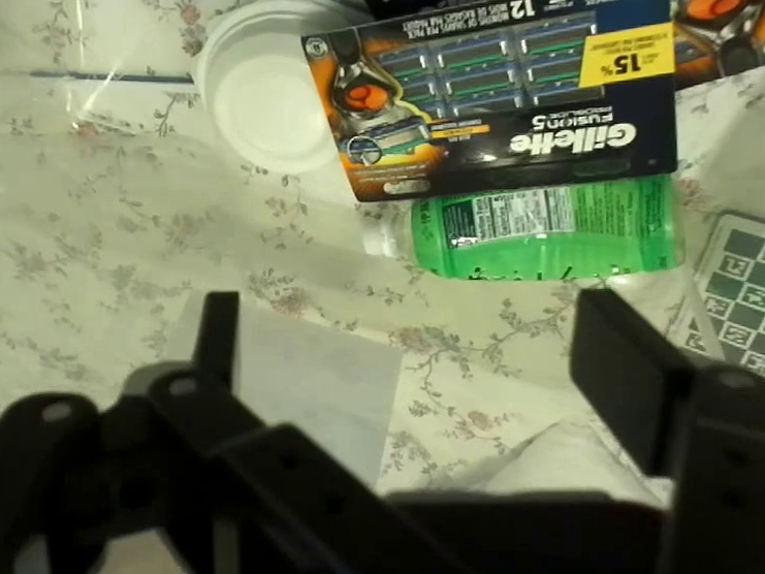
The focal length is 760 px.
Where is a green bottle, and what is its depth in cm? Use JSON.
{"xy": [546, 230], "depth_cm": 47.9}
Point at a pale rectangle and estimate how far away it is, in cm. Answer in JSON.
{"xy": [320, 394], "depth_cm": 53.0}
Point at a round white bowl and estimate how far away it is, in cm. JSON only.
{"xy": [268, 95], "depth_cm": 50.2}
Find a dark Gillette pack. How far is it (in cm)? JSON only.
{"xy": [495, 106], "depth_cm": 44.4}
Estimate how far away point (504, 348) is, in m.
0.634
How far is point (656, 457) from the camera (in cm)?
13.2
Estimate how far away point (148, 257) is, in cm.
70.2
